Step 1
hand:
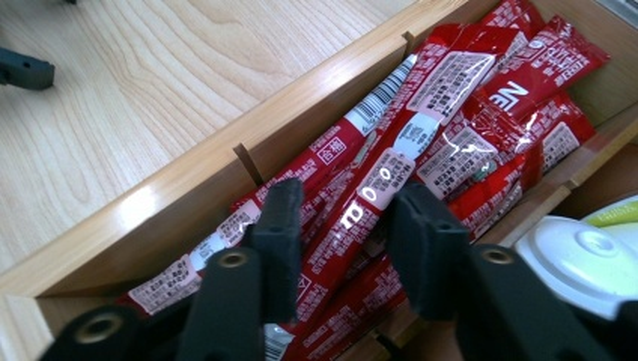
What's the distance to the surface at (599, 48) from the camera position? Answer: 126 mm.
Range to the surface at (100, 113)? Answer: 191 mm.
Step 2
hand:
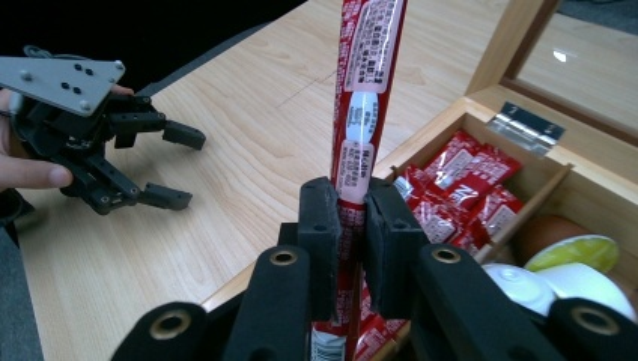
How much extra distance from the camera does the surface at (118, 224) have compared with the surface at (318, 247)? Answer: 238 mm.
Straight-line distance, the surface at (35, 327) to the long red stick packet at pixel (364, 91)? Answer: 353 mm.
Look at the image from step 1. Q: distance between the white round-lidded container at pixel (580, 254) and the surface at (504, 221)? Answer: 21 mm.
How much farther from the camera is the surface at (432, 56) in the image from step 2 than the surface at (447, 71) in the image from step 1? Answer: 268 mm.
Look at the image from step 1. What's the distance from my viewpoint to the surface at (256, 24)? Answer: 210 mm.
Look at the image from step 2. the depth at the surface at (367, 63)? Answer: 85 mm.
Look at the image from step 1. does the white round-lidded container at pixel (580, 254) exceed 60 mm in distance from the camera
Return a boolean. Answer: True
